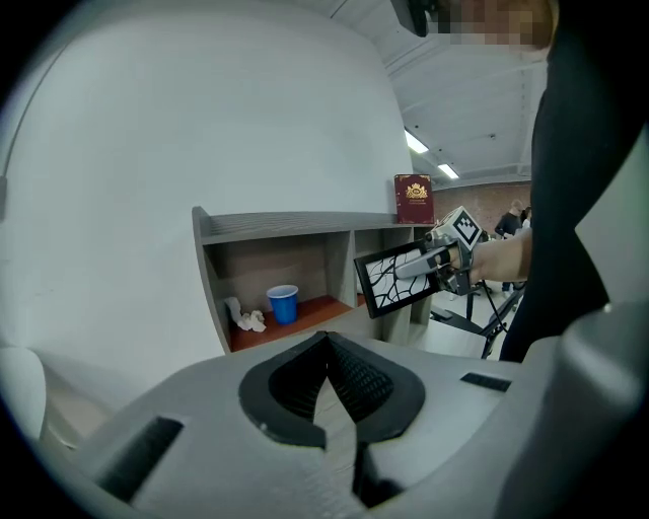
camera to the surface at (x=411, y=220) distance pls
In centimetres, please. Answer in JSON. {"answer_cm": 61.3}
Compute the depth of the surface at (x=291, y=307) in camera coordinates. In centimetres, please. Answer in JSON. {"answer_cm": 33.4}
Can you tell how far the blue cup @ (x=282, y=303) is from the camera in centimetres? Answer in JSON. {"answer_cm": 31.8}
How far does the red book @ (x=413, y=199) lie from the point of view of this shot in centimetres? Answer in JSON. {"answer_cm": 59.7}
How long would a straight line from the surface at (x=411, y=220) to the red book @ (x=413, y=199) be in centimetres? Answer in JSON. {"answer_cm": 9.6}
